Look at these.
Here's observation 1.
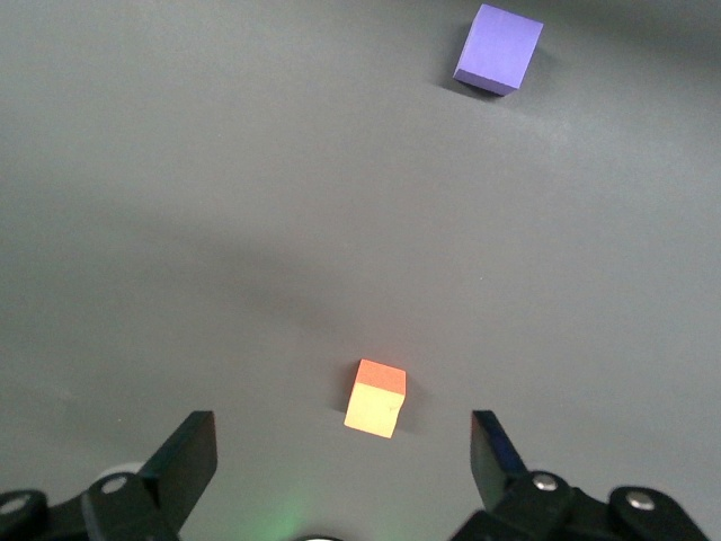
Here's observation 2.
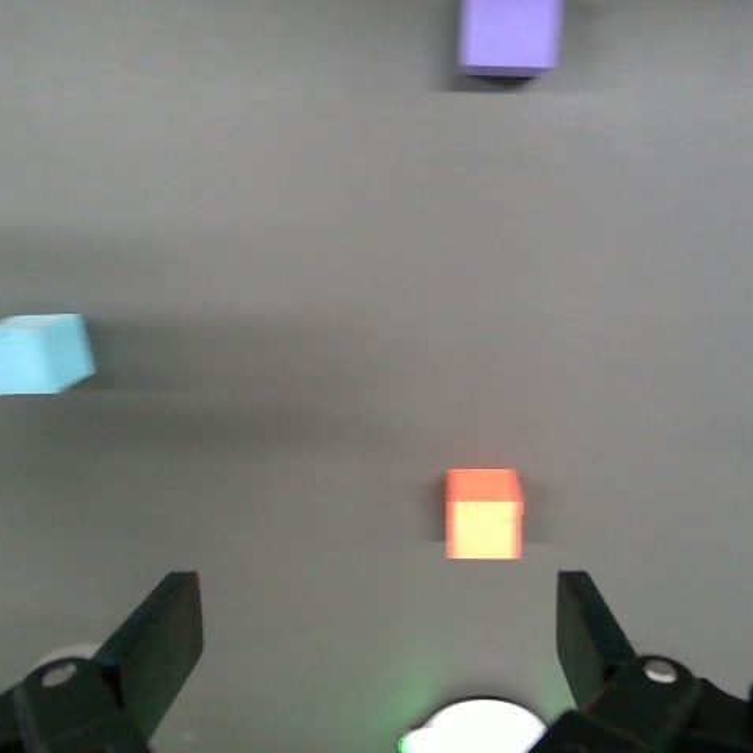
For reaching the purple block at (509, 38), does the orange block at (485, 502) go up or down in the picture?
up
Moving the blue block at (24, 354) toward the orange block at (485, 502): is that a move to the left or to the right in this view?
right
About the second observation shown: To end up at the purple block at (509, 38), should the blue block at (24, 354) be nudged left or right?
right
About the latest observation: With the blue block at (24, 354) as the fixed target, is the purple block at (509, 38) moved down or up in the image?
down
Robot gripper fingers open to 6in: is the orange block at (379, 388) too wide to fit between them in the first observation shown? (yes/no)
no
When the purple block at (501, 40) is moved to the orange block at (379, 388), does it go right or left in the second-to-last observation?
left
